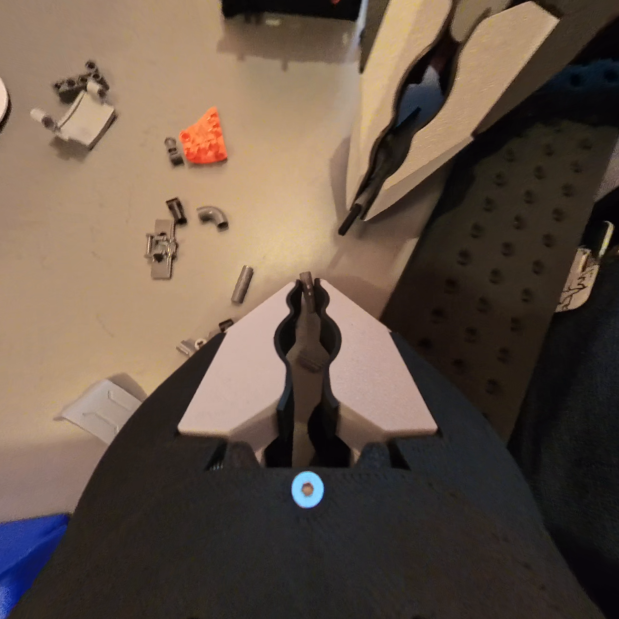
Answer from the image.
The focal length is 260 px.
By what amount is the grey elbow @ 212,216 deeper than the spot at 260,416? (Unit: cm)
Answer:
10.1 centimetres.
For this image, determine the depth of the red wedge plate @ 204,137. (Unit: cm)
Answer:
17.5 centimetres.
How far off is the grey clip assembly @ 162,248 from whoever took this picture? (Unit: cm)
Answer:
16.4 centimetres.
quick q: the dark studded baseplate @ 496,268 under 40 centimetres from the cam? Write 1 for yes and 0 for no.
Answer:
1
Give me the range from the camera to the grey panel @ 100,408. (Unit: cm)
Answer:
13.7 centimetres.
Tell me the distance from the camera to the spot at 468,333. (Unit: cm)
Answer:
16.0 centimetres.
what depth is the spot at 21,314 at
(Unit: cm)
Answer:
15.4 centimetres.
